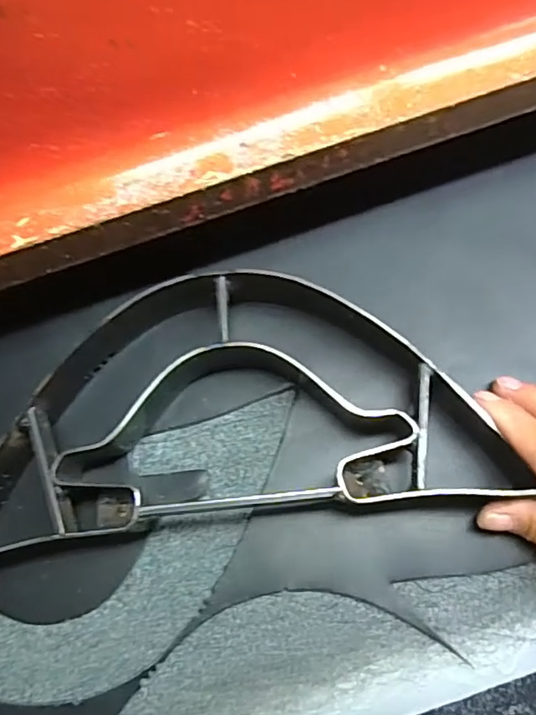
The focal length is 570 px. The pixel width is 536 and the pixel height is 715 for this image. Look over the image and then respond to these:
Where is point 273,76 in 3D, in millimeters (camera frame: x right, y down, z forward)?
(4, -110, 258)

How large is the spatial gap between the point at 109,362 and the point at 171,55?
0.143m

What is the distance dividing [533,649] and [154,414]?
22.4 cm

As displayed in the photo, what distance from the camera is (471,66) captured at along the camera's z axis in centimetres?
27.5

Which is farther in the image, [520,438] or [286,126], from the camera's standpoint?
[286,126]

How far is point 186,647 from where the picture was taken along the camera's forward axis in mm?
262

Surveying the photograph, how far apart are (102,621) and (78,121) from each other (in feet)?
0.724

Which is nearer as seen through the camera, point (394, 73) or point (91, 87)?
point (91, 87)

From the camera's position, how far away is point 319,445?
29.3 cm

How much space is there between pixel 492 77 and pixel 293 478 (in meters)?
0.204

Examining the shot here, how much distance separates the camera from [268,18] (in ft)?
0.756

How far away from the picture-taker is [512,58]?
27.6cm

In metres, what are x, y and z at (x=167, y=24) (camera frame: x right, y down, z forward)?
(-0.033, -0.111, 0.226)

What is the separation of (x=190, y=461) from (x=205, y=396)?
0.035 meters

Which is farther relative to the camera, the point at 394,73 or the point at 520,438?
the point at 394,73

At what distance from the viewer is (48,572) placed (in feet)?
0.918

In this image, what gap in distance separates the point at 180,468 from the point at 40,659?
115 millimetres

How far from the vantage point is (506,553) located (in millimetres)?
264

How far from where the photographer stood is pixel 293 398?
0.302 metres

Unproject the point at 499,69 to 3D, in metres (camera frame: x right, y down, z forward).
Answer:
(0.104, -0.123, 0.275)

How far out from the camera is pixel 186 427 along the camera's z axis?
30.0 centimetres
